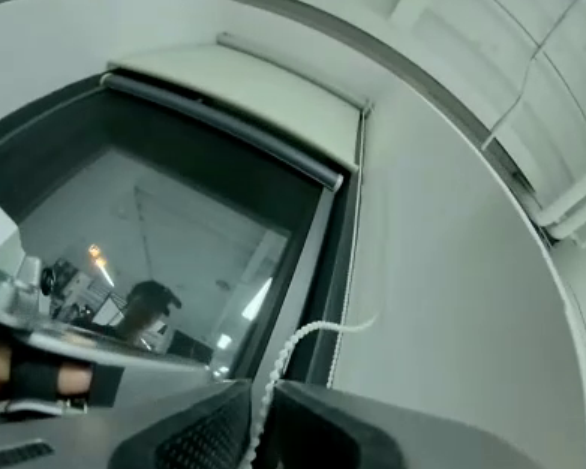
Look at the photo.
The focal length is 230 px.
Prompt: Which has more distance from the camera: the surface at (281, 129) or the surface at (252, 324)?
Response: the surface at (281, 129)

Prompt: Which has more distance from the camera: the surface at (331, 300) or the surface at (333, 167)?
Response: the surface at (333, 167)

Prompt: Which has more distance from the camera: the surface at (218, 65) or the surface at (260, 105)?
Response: the surface at (218, 65)

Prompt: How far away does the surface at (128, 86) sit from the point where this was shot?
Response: approx. 0.470 meters

